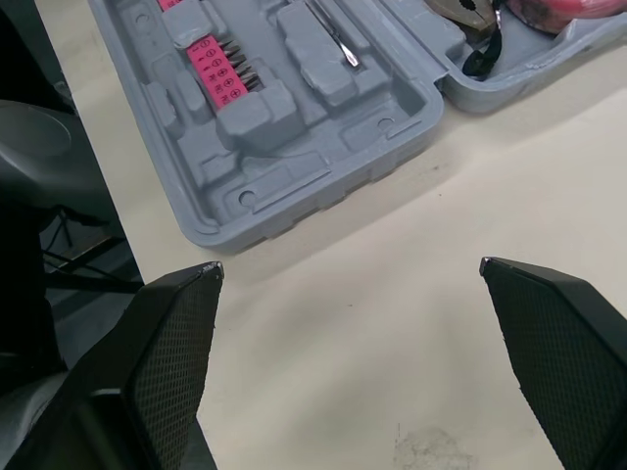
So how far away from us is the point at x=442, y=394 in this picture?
0.137 m

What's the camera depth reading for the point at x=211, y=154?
0.175 m

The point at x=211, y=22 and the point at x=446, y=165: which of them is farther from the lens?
The point at x=211, y=22

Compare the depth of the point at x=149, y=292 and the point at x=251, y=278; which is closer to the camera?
The point at x=149, y=292

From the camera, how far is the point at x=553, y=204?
0.152 m

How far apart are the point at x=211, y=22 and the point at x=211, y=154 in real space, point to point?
0.076 m

